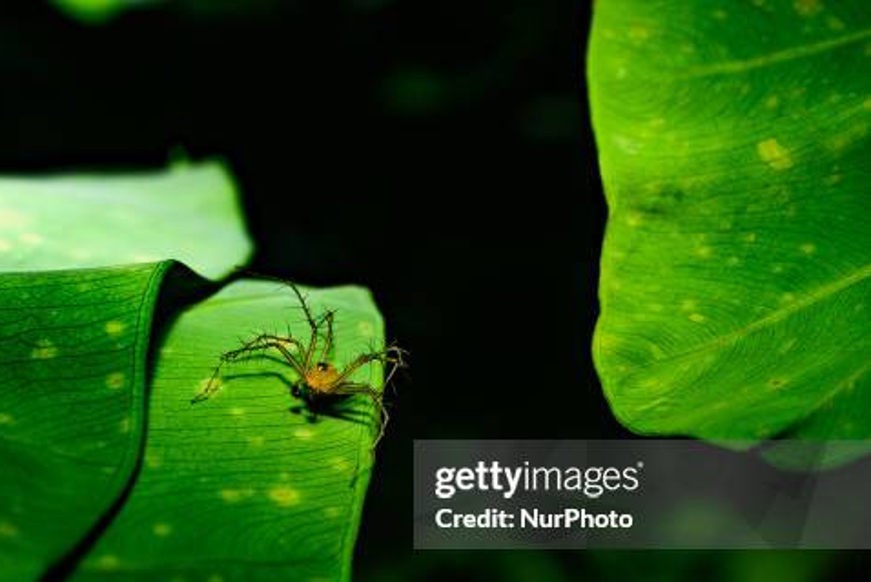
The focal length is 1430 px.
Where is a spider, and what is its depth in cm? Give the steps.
Position in the image: (317, 365)
Endpoints: (221, 354), (390, 378)
Apparent size = √((390 − 221)² + (378 − 354)²) = 171 px
True size ≈ 1.8 cm
Depth = focal length × true size / apparent size = 1430 × 1.8 / 171 = 15.1 cm
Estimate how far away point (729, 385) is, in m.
0.15
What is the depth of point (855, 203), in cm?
15.4
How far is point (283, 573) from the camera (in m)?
0.14
